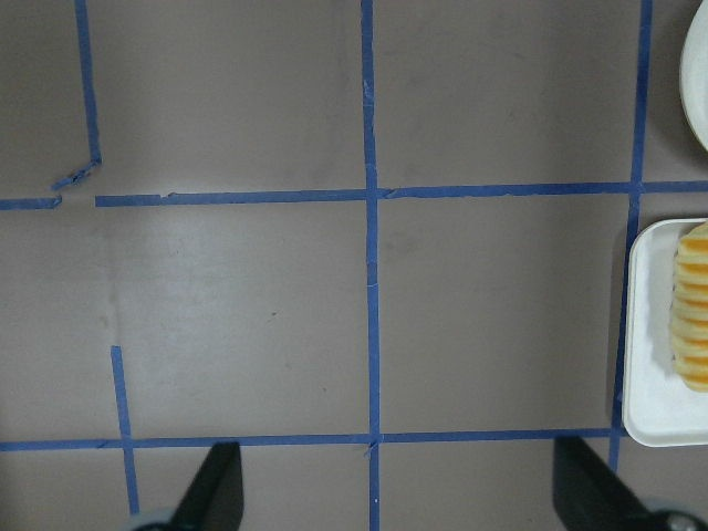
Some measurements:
**Question:** For alignment with the bread, what lateral step should the arm take, in centimeters? Digits only. Count right as positive.
**Answer:** 28.2

